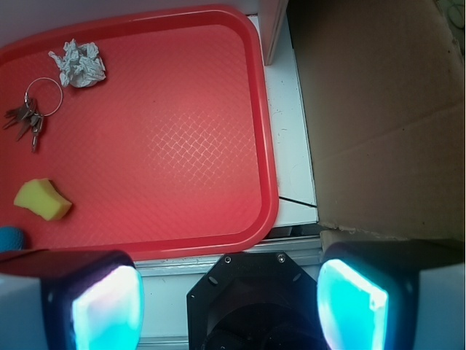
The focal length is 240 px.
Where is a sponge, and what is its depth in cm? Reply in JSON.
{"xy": [42, 198], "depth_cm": 28.3}
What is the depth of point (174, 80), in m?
0.324
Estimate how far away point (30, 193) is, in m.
0.281
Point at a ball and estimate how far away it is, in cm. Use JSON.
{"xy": [11, 237], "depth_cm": 29.6}
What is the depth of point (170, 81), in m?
0.324
